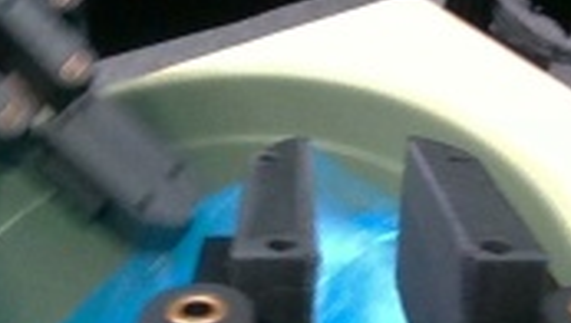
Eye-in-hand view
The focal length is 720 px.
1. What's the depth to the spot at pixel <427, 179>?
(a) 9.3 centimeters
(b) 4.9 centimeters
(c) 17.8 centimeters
a
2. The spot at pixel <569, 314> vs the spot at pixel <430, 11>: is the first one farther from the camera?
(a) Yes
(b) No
b
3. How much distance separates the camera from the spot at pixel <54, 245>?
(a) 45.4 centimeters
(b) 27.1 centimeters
b
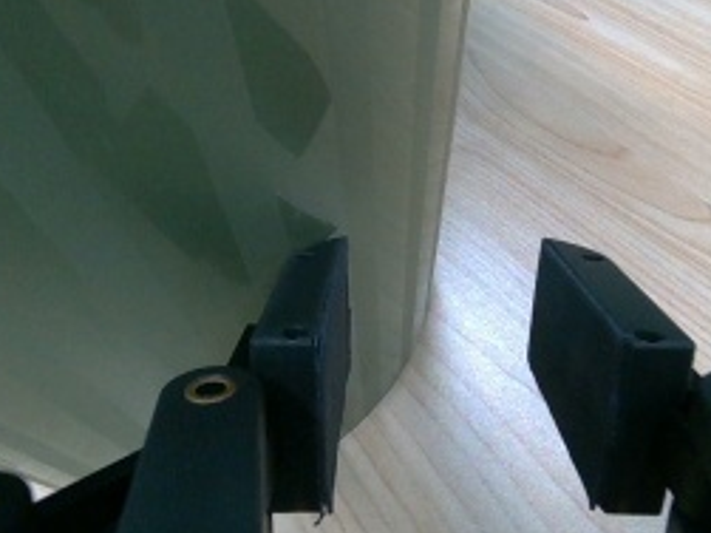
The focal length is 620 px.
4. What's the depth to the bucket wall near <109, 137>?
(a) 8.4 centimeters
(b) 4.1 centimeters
a
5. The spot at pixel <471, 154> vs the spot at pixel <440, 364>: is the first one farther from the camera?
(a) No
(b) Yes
b
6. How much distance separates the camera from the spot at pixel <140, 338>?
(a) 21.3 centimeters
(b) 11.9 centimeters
b
